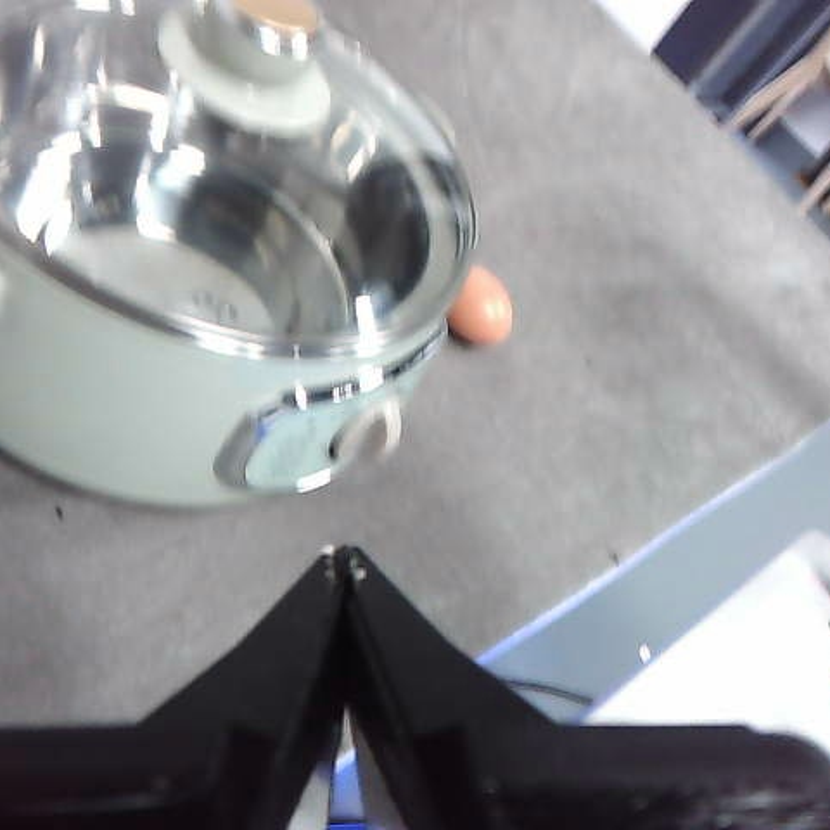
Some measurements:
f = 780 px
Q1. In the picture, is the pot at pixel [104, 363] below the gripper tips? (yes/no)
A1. no

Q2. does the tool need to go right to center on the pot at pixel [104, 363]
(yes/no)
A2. no

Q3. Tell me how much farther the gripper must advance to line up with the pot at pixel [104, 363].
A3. 14.5 centimetres

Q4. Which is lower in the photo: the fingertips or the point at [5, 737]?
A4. the point at [5, 737]

